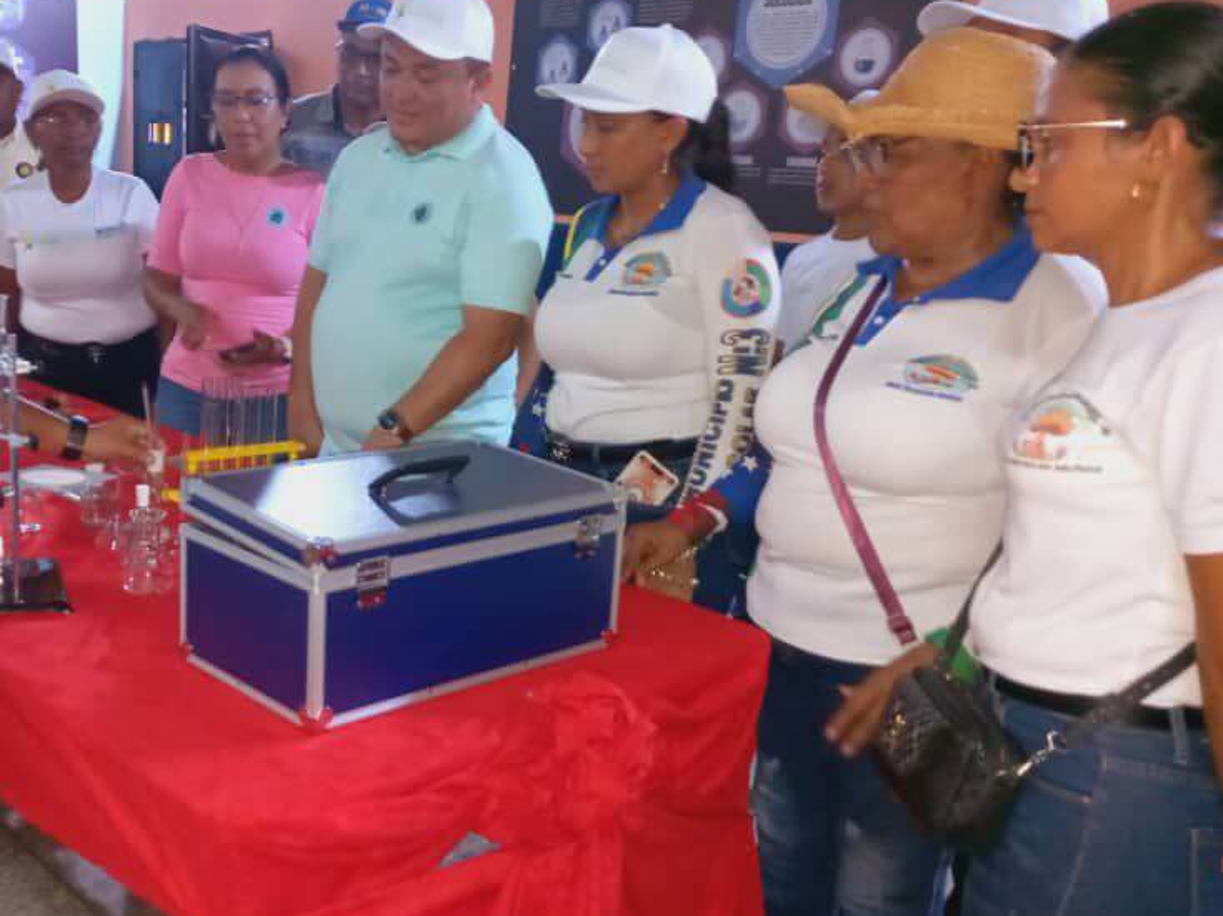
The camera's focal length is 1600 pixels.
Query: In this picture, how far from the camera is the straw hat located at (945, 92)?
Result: ~1.71 metres
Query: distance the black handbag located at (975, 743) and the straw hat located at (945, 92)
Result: ~0.69 metres
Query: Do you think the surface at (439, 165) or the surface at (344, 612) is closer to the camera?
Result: The surface at (344, 612)
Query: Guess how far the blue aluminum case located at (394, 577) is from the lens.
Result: ~1.51 metres
